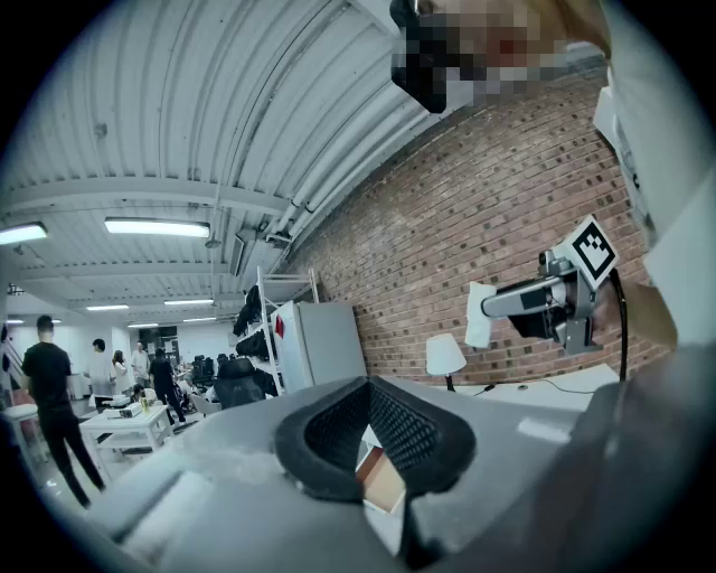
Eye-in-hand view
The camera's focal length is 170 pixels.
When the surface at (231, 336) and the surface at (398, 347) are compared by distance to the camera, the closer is the surface at (398, 347).
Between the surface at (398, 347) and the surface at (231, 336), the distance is 5224 millimeters.
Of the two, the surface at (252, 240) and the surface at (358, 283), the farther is the surface at (252, 240).
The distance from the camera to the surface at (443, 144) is 884 millimeters.
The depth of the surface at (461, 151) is 813 millimeters.
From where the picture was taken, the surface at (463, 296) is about 884 millimeters away.
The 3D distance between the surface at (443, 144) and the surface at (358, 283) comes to 1252 millimeters.
